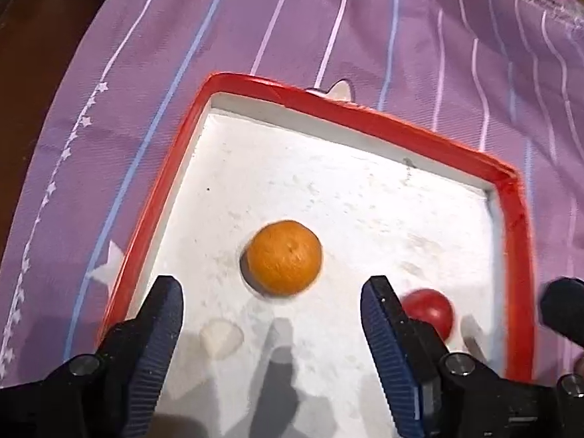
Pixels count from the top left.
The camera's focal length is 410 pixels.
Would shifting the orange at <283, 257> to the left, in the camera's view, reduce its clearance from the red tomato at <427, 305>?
No.

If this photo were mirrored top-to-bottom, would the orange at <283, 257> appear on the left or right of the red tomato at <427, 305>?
Left.

